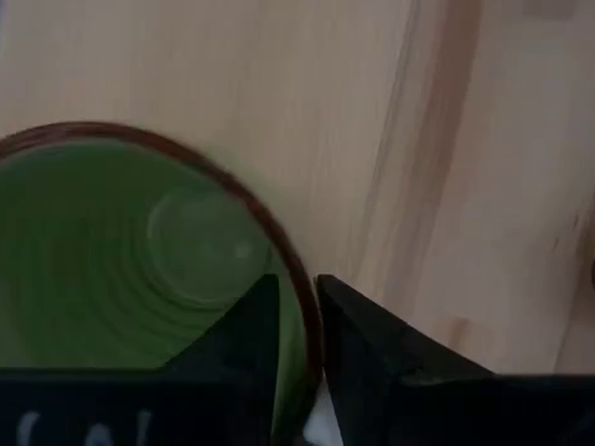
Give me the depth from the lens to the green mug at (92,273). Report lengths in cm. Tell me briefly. Roughly 12.5 cm.
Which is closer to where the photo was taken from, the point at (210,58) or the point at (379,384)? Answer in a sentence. The point at (379,384) is closest.
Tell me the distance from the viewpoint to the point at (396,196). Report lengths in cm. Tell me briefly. Roughly 32.8 cm.
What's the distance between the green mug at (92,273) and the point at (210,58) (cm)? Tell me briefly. Close to 11.2 cm.
